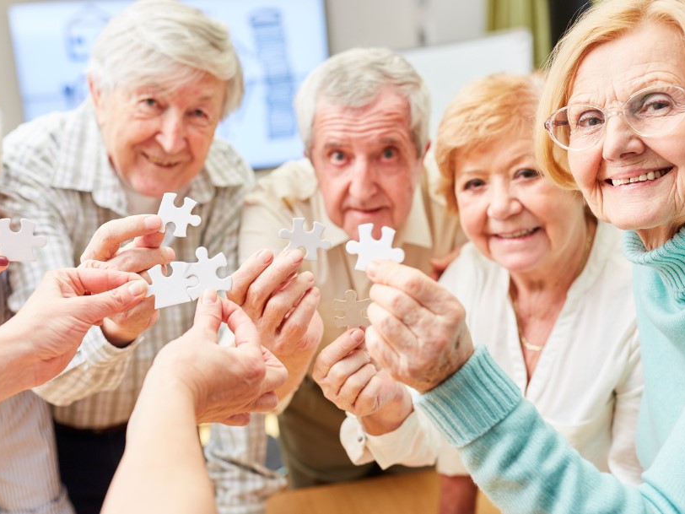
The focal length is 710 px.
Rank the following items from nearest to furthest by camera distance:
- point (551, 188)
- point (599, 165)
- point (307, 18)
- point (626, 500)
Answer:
1. point (626, 500)
2. point (599, 165)
3. point (551, 188)
4. point (307, 18)

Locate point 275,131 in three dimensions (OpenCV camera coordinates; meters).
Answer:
(-0.48, -0.91, 5.10)

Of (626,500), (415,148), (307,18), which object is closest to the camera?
(626,500)

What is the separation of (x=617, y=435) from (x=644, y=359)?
0.31m

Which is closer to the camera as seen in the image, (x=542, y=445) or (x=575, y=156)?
(x=542, y=445)

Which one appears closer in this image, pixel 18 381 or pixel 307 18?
pixel 18 381

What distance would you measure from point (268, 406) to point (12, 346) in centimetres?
48

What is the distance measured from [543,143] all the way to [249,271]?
72 centimetres

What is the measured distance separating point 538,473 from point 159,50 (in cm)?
149

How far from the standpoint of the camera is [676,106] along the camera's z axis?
1293 millimetres

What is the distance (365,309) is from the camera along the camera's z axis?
4.90 ft

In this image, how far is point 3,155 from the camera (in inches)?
78.9

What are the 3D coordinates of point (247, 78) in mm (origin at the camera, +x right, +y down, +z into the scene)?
(-663, -1243, 4923)

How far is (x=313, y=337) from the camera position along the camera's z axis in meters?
1.66

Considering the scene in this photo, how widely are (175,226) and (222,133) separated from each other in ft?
12.0

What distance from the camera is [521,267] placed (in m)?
1.91

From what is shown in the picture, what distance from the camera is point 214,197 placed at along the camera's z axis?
2.28 meters

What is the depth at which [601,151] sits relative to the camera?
1387 mm

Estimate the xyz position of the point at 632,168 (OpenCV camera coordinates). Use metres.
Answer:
(0.54, -0.17, 1.34)

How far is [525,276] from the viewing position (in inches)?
79.6

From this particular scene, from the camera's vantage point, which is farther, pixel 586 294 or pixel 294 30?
pixel 294 30

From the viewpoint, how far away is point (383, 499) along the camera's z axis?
2.00 metres

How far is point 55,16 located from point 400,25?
2.36m
